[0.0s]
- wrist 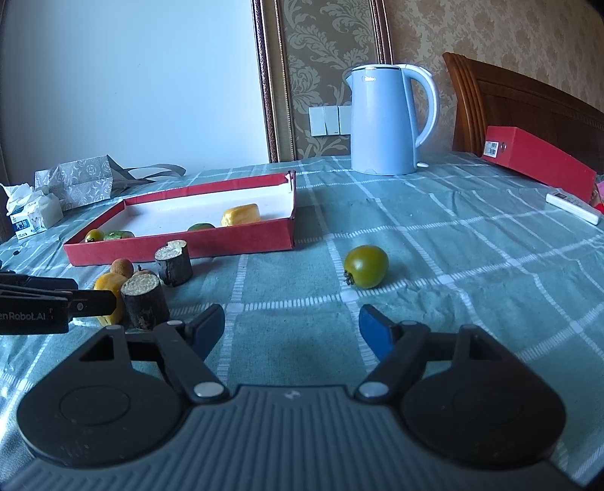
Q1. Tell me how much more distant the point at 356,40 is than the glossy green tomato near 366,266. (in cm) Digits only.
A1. 47.1

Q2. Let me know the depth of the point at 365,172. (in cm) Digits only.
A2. 55.4

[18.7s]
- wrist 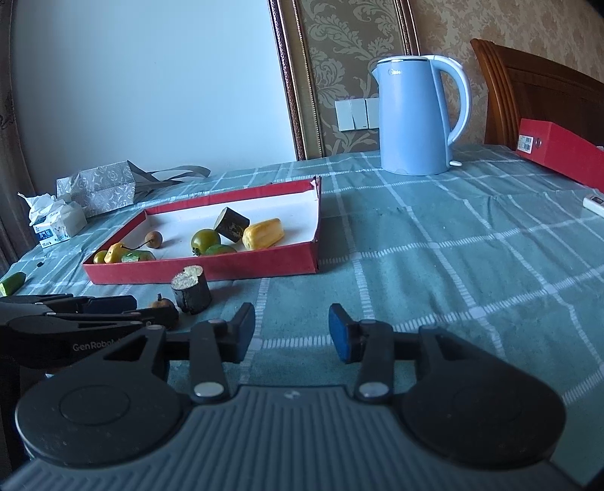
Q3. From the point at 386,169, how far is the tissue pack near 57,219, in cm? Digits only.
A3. 75.6

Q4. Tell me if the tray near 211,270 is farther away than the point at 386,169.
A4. No

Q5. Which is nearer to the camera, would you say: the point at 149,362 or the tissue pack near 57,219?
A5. point at 149,362

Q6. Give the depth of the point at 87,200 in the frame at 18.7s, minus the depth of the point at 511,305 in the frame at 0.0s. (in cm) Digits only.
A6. 44.3

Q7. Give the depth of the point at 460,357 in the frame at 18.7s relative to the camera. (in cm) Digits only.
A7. 6.6

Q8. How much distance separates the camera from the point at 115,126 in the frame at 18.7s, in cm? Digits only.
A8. 80.9

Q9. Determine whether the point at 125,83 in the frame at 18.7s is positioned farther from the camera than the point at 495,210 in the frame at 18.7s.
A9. Yes

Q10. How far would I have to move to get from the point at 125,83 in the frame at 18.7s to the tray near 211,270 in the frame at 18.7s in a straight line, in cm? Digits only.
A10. 88.8

